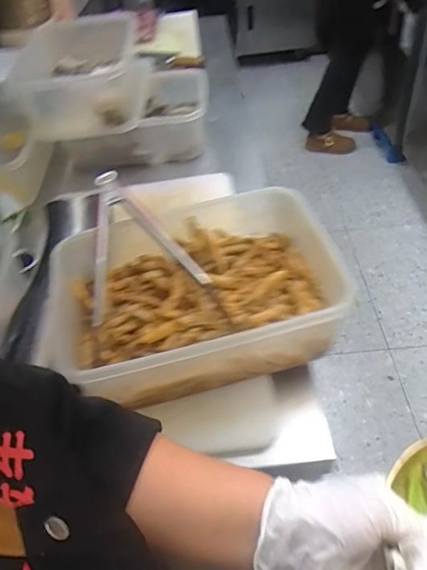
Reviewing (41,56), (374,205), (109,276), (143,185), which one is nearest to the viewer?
(109,276)

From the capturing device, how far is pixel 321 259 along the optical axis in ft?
2.09

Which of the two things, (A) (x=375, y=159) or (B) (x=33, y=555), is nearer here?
(B) (x=33, y=555)

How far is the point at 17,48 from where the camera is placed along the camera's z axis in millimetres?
1111

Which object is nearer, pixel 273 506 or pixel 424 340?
pixel 273 506

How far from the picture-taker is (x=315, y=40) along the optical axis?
261.1 cm

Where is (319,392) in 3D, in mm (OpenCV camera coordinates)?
(332, 335, 1488)

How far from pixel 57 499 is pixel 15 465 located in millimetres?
30

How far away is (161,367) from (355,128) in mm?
2115

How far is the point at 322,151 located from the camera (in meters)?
2.29

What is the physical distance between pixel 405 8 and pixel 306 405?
168.0 cm

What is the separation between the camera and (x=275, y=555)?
0.32 meters

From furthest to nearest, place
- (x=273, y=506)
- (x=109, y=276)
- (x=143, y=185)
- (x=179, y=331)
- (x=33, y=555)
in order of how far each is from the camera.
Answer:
(x=143, y=185)
(x=109, y=276)
(x=179, y=331)
(x=273, y=506)
(x=33, y=555)

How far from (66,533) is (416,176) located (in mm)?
2138

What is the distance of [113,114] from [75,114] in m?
0.07

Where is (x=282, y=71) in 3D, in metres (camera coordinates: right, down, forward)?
(0.390, -1.207, 2.665)

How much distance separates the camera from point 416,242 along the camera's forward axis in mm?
1840

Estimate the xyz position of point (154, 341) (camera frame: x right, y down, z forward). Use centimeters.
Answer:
(-7.5, 7.2, 60.3)

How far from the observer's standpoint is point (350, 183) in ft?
6.85

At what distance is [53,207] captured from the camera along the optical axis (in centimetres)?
88.1

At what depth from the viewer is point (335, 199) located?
2.00m

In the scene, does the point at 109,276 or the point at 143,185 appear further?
the point at 143,185

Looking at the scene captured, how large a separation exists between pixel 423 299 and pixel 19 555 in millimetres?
1676
